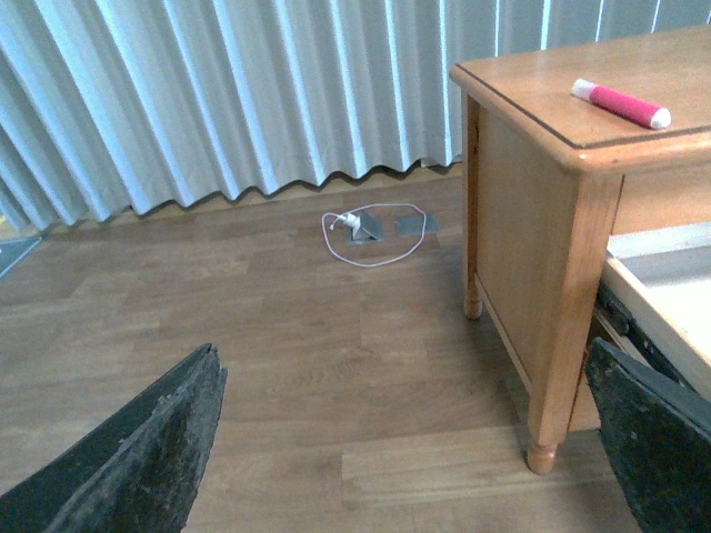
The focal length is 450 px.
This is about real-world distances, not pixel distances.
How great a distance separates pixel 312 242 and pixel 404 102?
55.8 cm

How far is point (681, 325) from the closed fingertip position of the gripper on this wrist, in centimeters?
35.1

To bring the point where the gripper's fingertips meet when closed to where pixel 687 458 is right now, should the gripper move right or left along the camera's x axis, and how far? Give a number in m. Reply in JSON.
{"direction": "right", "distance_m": 0.044}

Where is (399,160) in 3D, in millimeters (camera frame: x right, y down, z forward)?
(154, -388, 1534)

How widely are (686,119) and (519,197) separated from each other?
0.181 metres

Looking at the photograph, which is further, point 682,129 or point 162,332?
point 162,332

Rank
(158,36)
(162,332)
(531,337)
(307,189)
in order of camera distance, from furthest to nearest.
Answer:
1. (307,189)
2. (158,36)
3. (162,332)
4. (531,337)

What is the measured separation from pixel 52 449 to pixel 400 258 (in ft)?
2.834

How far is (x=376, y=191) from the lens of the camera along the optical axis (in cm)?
153.8

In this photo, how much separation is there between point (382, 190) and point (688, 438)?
1.501m

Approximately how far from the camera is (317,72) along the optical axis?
4.514ft

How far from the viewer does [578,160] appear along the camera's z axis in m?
0.348

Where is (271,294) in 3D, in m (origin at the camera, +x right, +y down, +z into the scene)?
(-0.211, 0.056, 1.127)

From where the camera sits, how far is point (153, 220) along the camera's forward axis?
1.592 metres

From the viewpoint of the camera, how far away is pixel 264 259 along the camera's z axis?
1273mm

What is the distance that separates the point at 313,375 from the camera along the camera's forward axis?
89.1 cm

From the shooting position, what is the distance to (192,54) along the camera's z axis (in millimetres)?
1327

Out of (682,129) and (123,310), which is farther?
(123,310)

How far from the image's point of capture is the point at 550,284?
46.2 centimetres

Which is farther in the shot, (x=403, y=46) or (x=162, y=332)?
(x=403, y=46)

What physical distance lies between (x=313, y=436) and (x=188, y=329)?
46.4 centimetres

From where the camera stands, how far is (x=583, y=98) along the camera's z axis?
1.451 ft

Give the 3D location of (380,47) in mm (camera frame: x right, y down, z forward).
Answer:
(77, -676, 1321)

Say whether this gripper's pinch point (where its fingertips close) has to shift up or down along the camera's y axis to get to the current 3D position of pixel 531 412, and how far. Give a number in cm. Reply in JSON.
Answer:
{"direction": "down", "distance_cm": 17.4}

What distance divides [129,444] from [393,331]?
908mm

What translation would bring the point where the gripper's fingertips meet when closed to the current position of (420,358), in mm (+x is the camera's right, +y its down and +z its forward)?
(121, 153, 786)

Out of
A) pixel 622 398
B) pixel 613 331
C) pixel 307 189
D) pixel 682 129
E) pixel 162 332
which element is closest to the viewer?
pixel 622 398
